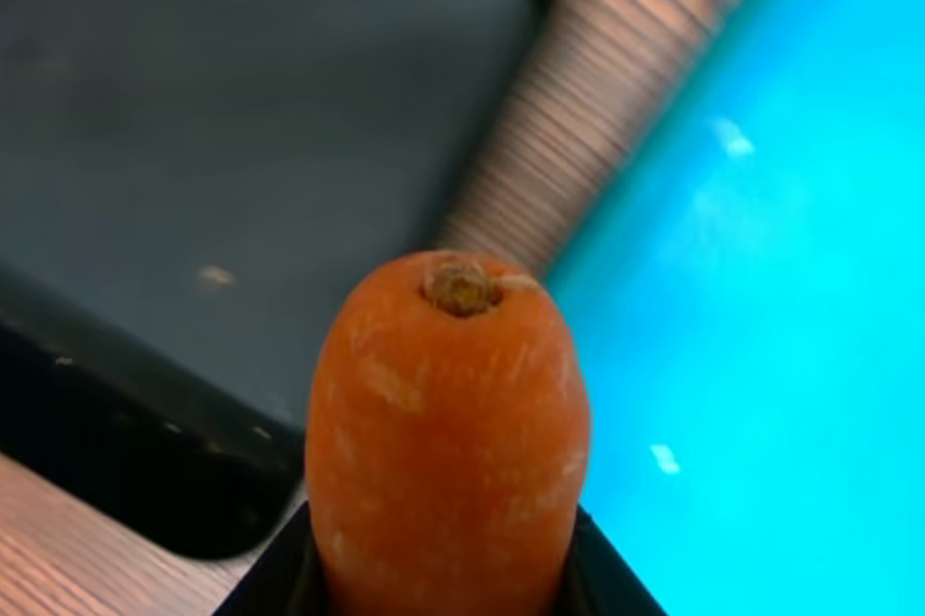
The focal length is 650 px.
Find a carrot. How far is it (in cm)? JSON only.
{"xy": [449, 403], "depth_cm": 6.8}
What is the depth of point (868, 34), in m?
0.17
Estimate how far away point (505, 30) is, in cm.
17.5
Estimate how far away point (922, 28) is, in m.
0.16
